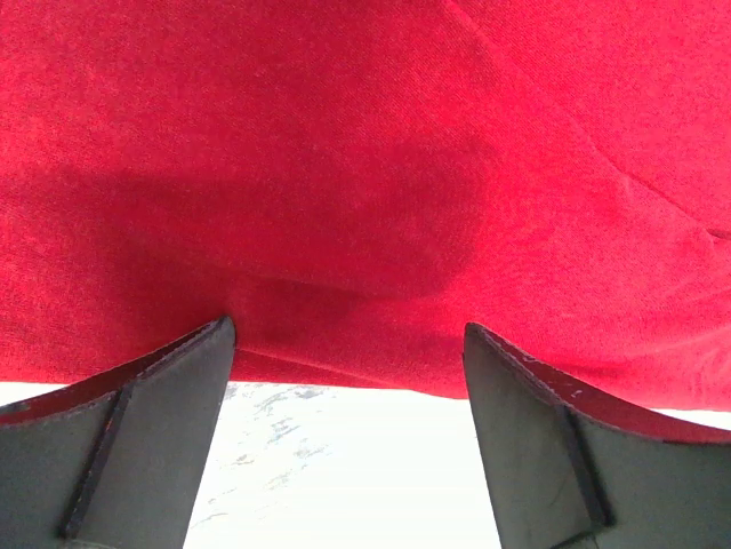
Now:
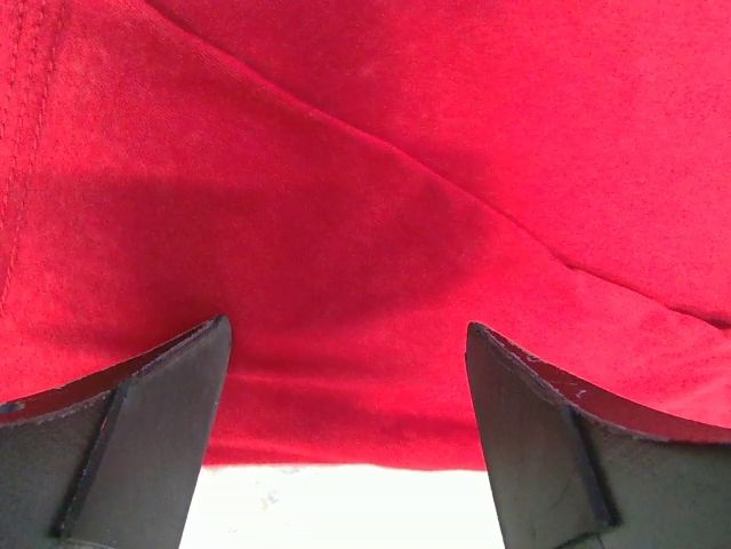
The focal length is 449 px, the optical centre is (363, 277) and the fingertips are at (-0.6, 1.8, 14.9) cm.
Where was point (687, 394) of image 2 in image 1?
[712, 329]
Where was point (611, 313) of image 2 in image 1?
[649, 229]
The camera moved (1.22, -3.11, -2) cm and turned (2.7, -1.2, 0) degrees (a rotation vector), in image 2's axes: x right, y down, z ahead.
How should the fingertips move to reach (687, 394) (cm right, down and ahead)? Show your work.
Match in image 1: (712, 329)
Lens distortion: small
With the camera's turn undone = (712, 329) rotated by (-2.7, 1.2, 0) degrees = (730, 352)
Parallax in x = 730 − 687 = 43 px
Pixels from centre = 730 − 363 = 367 px
Depth = (focal length × move right − pixels from centre × move ahead) / parallax = (449 × 1.22 − 367 × (-2)) / 43 = (547.78 − (-734)) / 43 = 1281.78 / 43 = 29.8 cm
Right of the camera ≈ 21.8 cm
Down from the camera ≈ 7.9 cm
Offset = (right, down, depth) − fingertips = (21.8, 7.9, 29.8) − (-0.6, 1.8, 14.9) = (22.4, 6.1, 14.9) cm
Between the fingers? no
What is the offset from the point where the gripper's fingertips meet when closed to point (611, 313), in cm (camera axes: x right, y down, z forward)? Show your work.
Match in image 1: (649, 229)
Lens distortion: small
With the camera's turn undone = (649, 229) rotated by (-2.7, 1.2, 0) degrees = (661, 250)
Parallax in y = 250 − 313 = -63 px
Pixels from centre = 250 − 277 = -27 px
Depth = (focal length × move down − pixels from centre × move ahead) / parallax = (449 × (-3.11) − (-27) × (-2)) / (-63) = (-1396.39 − 54) / (-63) = -1450.39 / (-63) = 23.0 cm
Right of the camera = (x − centre x) × depth / focal length = (611 − 363) × 23.0 / 449 = 12.7 cm
Down from the camera = (y − centre y) × depth / focal length = (313 − 277) × 23.0 / 449 = 1.8 cm
Offset = (right, down, depth) − fingertips = (12.7, 1.8, 23.0) − (-0.6, 1.8, 14.9) = (13.3, 0.0, 8.1) cm
Between the fingers? no
